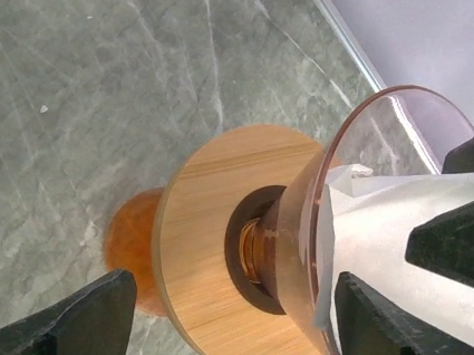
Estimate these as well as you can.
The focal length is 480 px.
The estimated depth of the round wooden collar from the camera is 225 mm.
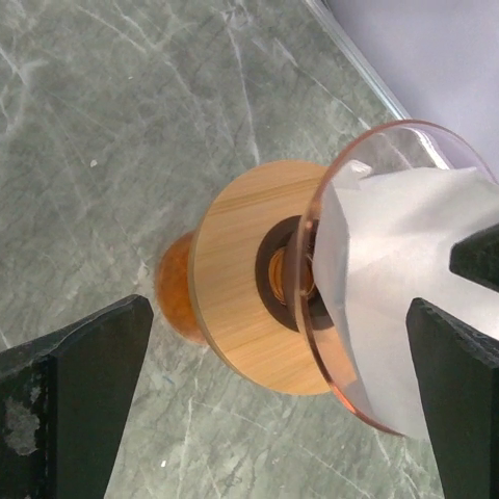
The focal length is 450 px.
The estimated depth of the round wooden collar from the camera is 211 mm.
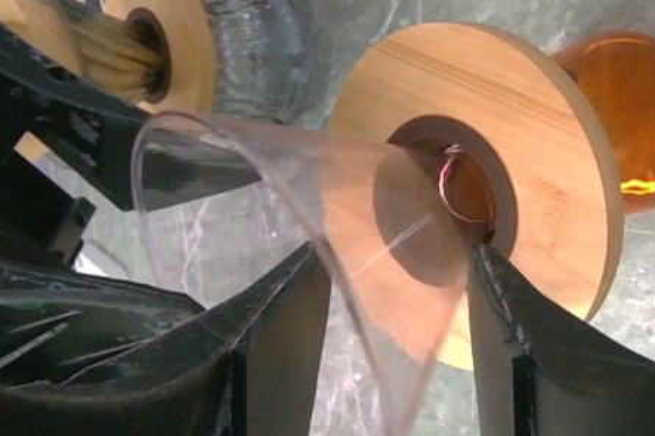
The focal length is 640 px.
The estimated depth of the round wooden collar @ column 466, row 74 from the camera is 201 mm.
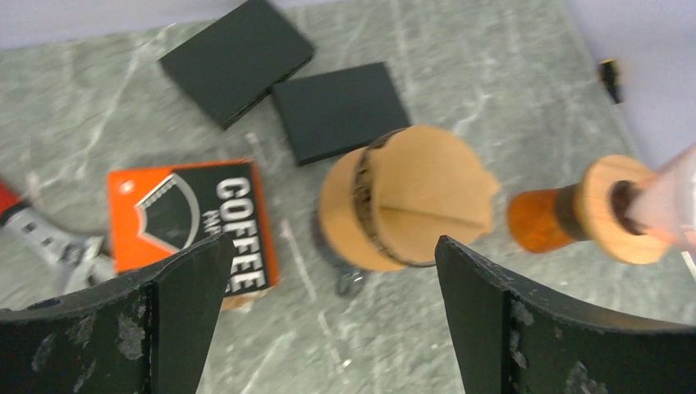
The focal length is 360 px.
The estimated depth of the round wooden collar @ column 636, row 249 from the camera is 364 mm.
